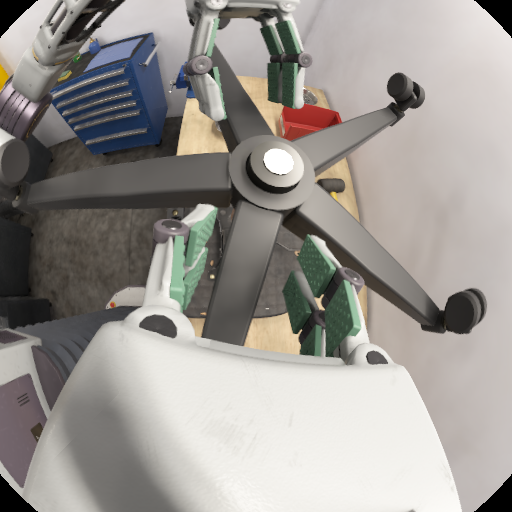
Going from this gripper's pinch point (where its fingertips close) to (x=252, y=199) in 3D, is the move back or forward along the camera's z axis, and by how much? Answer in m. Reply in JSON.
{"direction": "forward", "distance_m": 0.024}

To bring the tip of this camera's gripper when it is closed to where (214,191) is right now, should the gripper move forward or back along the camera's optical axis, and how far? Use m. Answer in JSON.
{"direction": "forward", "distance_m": 0.028}

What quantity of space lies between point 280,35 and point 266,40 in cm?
2.7

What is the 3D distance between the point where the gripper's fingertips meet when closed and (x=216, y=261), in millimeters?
438

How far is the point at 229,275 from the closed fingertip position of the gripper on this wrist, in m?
0.029

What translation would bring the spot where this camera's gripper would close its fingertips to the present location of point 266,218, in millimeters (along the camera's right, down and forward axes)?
(10, -35, 29)

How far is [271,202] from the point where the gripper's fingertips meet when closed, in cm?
5.6

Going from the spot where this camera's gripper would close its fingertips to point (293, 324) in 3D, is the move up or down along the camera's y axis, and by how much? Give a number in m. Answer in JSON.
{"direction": "down", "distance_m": 0.038}

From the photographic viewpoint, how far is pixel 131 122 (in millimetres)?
1052

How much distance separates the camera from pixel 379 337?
1.991 feet

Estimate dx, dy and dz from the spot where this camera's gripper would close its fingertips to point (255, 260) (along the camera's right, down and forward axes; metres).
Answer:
(0.002, -0.002, 0.025)

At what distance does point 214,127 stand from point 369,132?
2.156 feet

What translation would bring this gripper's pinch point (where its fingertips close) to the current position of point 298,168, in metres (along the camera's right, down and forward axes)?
(0.036, -0.076, 0.022)

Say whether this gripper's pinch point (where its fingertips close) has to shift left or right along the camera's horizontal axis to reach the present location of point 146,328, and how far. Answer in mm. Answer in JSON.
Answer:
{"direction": "left", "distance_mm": 20}

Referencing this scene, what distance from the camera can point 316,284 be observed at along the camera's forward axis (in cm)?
10.5

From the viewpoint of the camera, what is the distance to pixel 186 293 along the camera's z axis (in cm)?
10.2

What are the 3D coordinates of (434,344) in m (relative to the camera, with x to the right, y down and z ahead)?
(0.495, 0.245, 0.368)

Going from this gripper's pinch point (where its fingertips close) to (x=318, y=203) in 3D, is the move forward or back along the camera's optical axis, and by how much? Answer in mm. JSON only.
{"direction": "forward", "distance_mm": 39}

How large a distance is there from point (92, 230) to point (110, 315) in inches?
41.38

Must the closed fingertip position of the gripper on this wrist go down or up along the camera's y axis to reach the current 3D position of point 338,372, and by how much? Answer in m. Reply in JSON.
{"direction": "down", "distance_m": 0.020}
